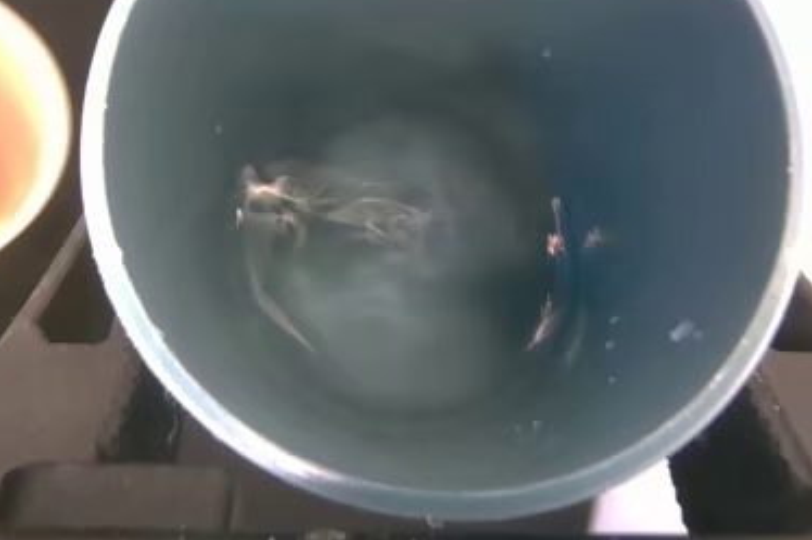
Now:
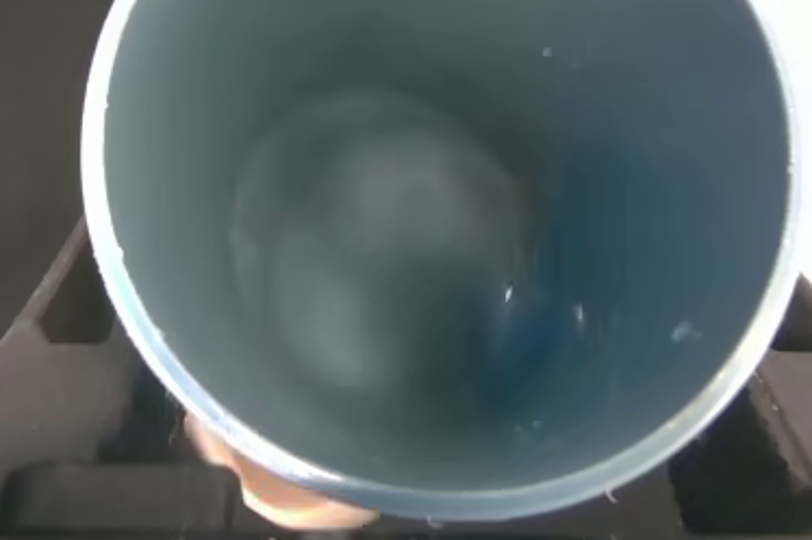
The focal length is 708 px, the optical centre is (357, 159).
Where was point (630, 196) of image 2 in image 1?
on the gripper
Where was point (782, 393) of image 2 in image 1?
on the gripper
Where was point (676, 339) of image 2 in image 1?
on the gripper
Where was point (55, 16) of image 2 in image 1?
out of view
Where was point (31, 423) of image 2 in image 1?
on the gripper
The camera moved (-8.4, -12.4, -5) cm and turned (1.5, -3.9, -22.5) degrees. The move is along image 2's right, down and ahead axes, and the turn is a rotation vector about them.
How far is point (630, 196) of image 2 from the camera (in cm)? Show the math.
In image 1: it moves with the camera, so can't triangulate
Estimated depth: about 10.2 cm
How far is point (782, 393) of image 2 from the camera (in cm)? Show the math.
In image 1: it moves with the camera, so can't triangulate
Estimated depth: about 7.4 cm
